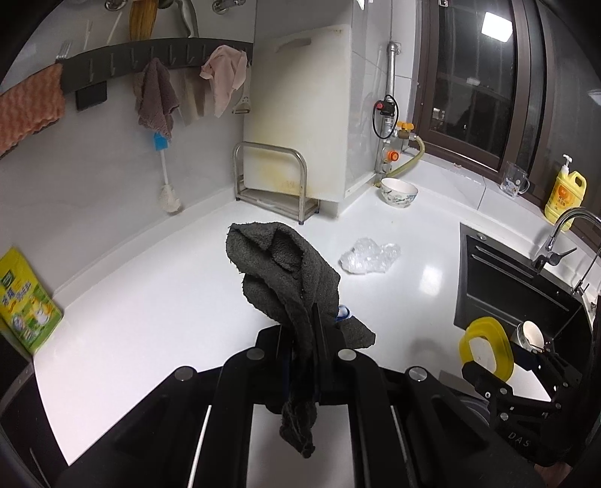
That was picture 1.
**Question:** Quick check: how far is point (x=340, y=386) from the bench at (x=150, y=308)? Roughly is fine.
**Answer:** 36 centimeters

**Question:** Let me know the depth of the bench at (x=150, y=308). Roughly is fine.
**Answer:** 31 centimeters

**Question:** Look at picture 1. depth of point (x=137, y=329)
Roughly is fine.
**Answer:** 28 centimeters

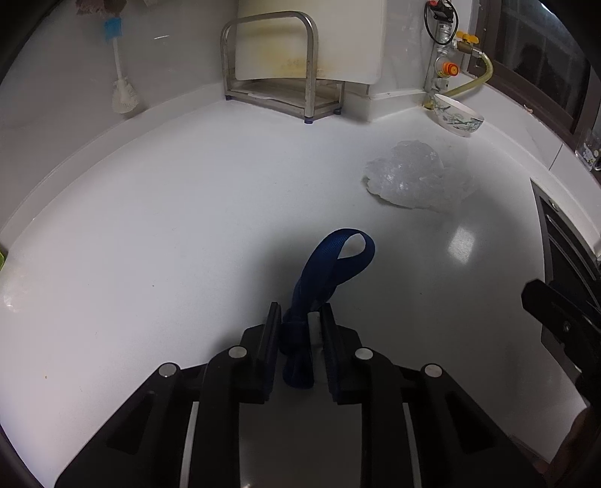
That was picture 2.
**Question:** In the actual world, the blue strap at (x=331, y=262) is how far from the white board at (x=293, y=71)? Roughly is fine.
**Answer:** 29 centimeters

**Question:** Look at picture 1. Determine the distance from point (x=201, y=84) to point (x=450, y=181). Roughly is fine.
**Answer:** 75 centimeters

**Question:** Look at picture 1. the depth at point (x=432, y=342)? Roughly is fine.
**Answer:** 29 centimeters

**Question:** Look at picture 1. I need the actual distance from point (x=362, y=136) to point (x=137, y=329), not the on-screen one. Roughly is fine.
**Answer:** 65 centimeters

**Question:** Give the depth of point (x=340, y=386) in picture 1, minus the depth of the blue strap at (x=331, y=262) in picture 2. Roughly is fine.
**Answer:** -5 centimeters

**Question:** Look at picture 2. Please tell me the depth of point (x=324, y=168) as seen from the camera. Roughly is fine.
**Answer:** 22 centimeters

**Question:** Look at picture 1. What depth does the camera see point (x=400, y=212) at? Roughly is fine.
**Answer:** 61 centimeters

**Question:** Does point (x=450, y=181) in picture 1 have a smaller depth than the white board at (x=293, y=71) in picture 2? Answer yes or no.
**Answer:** no

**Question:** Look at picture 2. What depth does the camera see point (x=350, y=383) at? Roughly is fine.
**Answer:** 7 centimeters

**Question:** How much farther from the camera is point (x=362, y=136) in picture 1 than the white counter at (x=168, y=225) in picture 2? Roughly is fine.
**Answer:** 37 centimeters

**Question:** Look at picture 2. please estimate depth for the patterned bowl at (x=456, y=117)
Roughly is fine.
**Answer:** 30 centimeters

